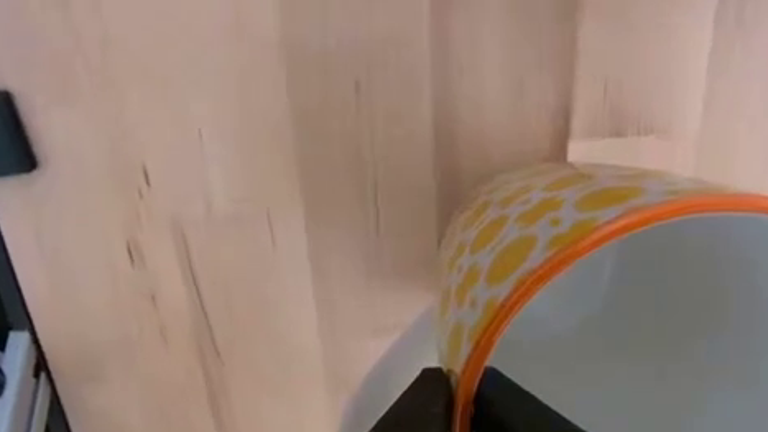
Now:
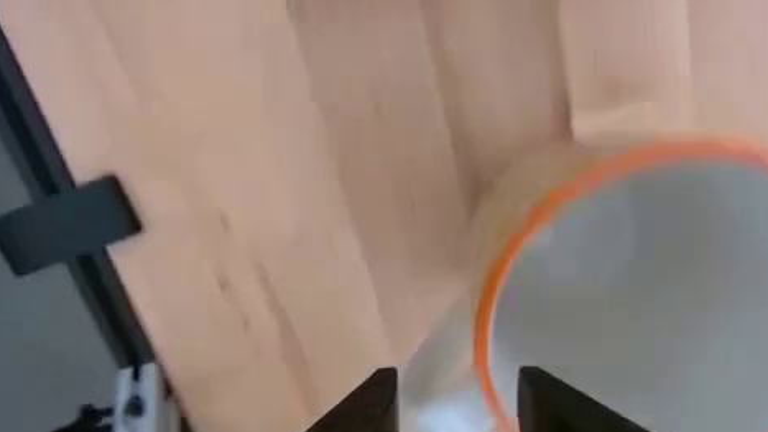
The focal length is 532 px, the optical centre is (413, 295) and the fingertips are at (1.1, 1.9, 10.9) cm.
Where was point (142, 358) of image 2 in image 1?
[11, 325]
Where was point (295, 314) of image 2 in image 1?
[215, 300]
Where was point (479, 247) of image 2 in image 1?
[450, 260]
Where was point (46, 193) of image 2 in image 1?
out of view
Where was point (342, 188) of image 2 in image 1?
[299, 167]
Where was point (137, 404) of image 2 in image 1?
out of view
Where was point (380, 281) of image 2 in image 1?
[324, 278]
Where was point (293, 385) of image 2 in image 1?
[199, 379]
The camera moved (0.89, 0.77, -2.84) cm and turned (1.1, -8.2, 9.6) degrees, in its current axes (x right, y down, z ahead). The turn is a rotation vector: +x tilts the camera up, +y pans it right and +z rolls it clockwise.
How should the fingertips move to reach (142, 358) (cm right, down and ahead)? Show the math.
Same point in image 1: (11, 325)
Lens distortion: small
Corrected for the turn = (11, 325) rotated by (-1.1, 8.2, -9.6) degrees = (129, 387)
Shift in y = 387 - 358 = 29 px
Pixels from centre = 387 - 295 = 92 px
Depth = (focal length * move down - pixels from centre * move ahead) / shift = (532 * 0.77 - 92 * (-2.84)) / 29 = (409.64 - (-261.28)) / 29 = 670.92 / 29 = 23.1 cm
Right of the camera = (x - centre x) * depth / focal length = (142 - 413) * 23.1 / 532 = -11.8 cm
Down from the camera = (y - centre y) * depth / focal length = (358 - 295) * 23.1 / 532 = 2.7 cm
From the fingertips = (right, down, depth) - fingertips = (-11.8, 2.7, 23.1) - (1.1, 1.9, 10.9) = (-12.9, 0.8, 12.2) cm
Between the fingers? no
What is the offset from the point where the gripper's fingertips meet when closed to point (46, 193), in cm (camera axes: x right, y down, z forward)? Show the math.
Same point in image 1: out of view, so can't triangulate
Depth: about 21.0 cm
Right of the camera: about -14.7 cm
Down from the camera: about -4.1 cm
From the fingertips = (right, down, depth) - fingertips = (-14.7, -4.1, 21.0) - (1.1, 1.9, 10.9) = (-15.8, -6.0, 10.1) cm
Between the fingers? no
